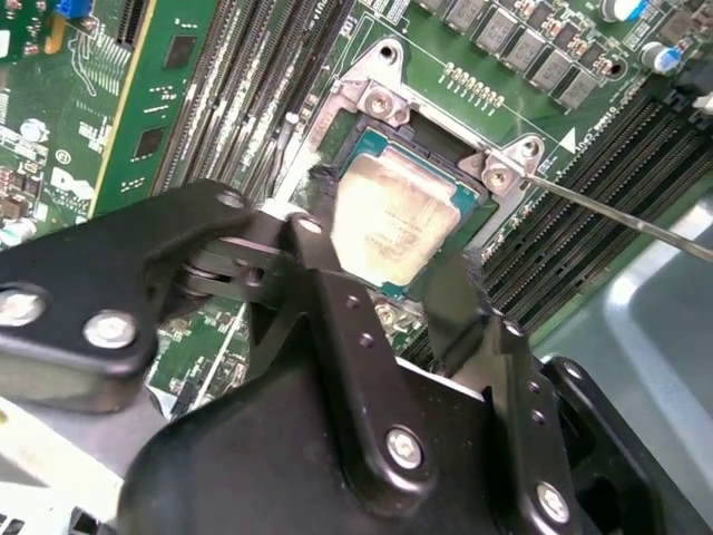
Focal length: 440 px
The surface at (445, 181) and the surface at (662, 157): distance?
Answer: 7.1 cm
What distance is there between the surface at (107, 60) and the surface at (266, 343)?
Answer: 10.8 cm
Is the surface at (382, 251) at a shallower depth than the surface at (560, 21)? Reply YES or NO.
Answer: NO
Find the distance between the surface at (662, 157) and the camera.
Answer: 14.4 cm
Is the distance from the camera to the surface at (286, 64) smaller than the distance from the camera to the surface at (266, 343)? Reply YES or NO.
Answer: NO
